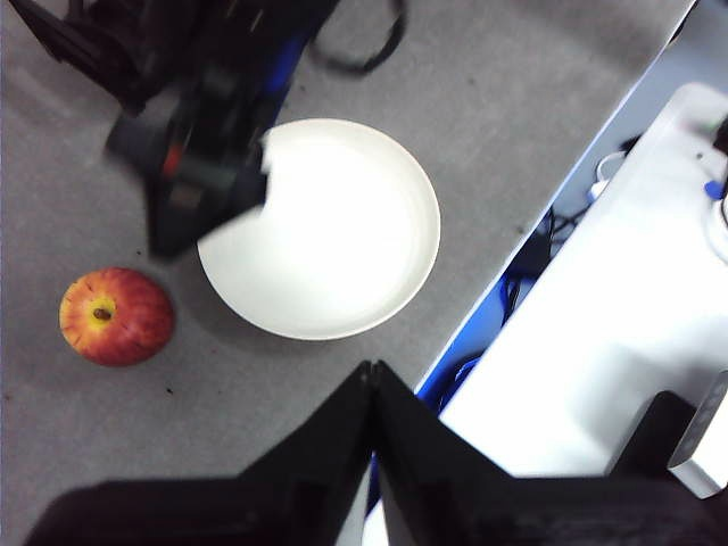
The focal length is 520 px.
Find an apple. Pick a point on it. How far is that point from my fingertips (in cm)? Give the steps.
Where the fingertips would meet: pixel (376, 397), depth ≈ 12.3 cm
Apple: pixel (115, 315), depth ≈ 36.3 cm
Ahead = object depth − fingertip depth = 36.3 − 12.3 = 24.0 cm
Right of the fingertips ≈ -18.1 cm
Down from the fingertips ≈ 0.0 cm
Total distance = √(ahead² + right² + down²) = √(24.0² + (-18.1)² + 0.0²) = 30.1 cm
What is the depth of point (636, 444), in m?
0.383
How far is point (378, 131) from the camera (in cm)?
48.8
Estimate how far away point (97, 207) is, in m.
0.458
